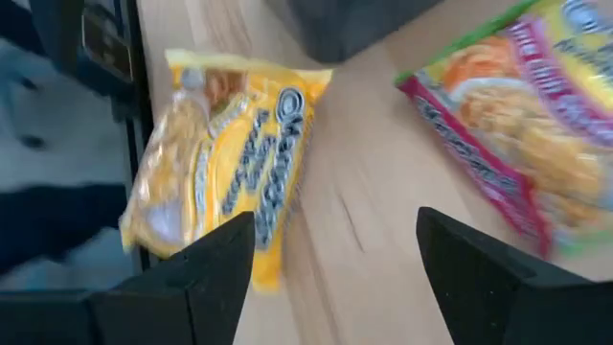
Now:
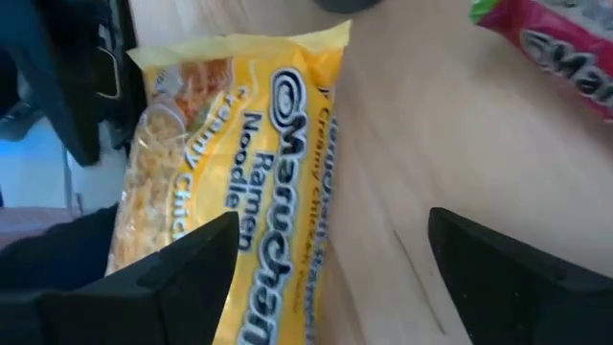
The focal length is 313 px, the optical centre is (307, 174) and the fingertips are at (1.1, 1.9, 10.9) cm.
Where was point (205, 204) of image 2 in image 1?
[224, 160]
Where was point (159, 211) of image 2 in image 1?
[184, 164]
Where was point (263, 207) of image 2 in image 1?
[266, 166]
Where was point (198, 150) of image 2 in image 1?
[220, 126]
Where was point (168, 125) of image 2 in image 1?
[193, 108]
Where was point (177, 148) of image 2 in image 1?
[201, 124]
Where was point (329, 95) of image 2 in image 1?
[313, 108]
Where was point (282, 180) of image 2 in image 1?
[281, 151]
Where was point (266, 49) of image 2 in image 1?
[277, 73]
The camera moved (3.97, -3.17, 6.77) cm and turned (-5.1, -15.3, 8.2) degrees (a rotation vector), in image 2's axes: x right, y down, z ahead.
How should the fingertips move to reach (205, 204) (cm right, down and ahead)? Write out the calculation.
Match in image 1: (224, 160)
Lens distortion: small
With the camera's turn undone = (224, 160) rotated by (5.1, 15.3, -8.2) degrees = (306, 139)
Shift in x = 306 - 205 = 101 px
Pixels from centre = 306 - 307 = -1 px
Depth = (focal length · move right - pixels from centre · move ahead) / shift = (313 · 3.97 - (-1) · 6.77) / 101 = (1242.61 - (-6.77)) / 101 = 1249.38 / 101 = 12.4 cm
Right of the camera = (x - centre x) · depth / focal length = (205 - 307) · 12.4 / 313 = -4.0 cm
Down from the camera = (y - centre y) · depth / focal length = (204 - 174) · 12.4 / 313 = 1.2 cm
Offset = (right, down, depth) - fingertips = (-4.0, 1.2, 12.4) - (1.1, 1.9, 10.9) = (-5.1, -0.7, 1.5) cm
If I closed now, would that point be between the fingertips? no
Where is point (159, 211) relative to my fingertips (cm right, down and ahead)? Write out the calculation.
Match in image 1: (184, 164)
Lens distortion: small
With the camera's turn undone = (184, 164) rotated by (5.1, 15.3, -8.2) degrees = (271, 148)
Shift in x = 271 - 159 = 112 px
Pixels from centre = 271 - 307 = -36 px
Depth = (focal length · move right - pixels from centre · move ahead) / shift = (313 · 3.97 - (-36) · 6.77) / 112 = (1242.61 - (-243.72)) / 112 = 1486.33 / 112 = 13.3 cm
Right of the camera = (x - centre x) · depth / focal length = (159 - 307) · 13.3 / 313 = -6.3 cm
Down from the camera = (y - centre y) · depth / focal length = (211 - 174) · 13.3 / 313 = 1.6 cm
Offset = (right, down, depth) - fingertips = (-6.3, 1.6, 13.3) - (1.1, 1.9, 10.9) = (-7.4, -0.3, 2.4) cm
If I closed now, would that point be between the fingertips? no
